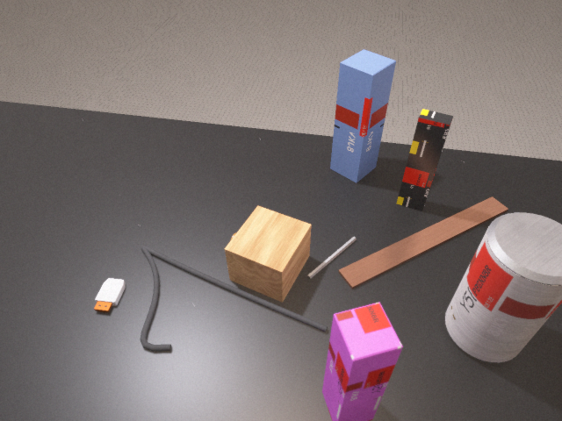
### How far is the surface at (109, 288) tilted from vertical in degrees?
90

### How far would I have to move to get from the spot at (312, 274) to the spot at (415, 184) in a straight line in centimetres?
15.7

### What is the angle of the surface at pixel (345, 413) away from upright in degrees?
0

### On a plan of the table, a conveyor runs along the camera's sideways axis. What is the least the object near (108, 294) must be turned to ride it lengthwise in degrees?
82

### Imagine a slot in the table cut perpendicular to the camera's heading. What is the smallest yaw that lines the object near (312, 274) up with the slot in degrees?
44

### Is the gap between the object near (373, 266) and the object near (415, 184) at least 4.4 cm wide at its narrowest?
No.

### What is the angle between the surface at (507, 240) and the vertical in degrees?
90

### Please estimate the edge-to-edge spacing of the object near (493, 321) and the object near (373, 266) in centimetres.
6.0

